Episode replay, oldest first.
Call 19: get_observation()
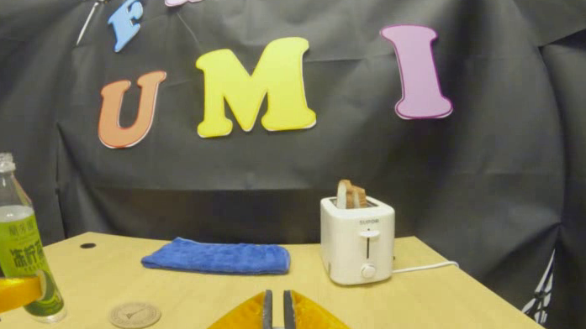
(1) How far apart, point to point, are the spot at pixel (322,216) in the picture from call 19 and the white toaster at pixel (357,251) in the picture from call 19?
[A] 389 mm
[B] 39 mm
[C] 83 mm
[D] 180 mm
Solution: D
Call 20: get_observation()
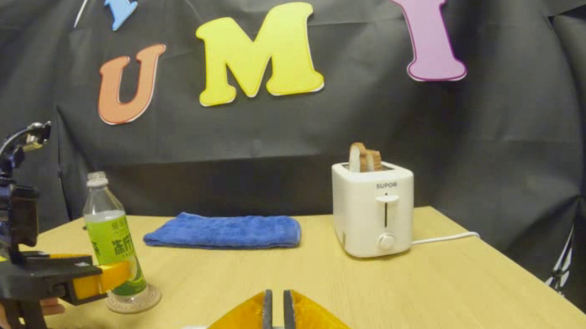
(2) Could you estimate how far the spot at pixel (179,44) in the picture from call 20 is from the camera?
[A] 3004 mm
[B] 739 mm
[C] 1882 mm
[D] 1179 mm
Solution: B
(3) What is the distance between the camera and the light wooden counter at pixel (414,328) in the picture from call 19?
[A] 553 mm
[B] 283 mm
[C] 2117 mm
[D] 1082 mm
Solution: B
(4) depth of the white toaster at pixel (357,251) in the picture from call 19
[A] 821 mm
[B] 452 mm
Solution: B
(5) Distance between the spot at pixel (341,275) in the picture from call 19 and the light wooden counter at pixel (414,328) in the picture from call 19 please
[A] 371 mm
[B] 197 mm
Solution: B
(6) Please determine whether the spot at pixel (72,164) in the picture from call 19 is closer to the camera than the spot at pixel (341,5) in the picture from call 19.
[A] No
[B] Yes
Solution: A
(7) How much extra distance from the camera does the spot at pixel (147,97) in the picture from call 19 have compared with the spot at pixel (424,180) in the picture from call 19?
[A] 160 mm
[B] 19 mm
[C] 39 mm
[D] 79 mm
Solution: A
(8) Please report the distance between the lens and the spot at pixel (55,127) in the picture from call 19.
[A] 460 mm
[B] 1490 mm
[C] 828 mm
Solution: C
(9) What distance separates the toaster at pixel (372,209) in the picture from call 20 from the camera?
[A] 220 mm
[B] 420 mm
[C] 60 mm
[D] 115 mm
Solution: B
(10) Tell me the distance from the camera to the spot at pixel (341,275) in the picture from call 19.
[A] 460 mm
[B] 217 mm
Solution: A
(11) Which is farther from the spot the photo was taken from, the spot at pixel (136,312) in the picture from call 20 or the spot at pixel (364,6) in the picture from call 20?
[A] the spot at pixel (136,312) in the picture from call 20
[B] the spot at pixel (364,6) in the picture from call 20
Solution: B
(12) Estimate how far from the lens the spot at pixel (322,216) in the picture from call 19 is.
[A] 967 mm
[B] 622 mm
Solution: B
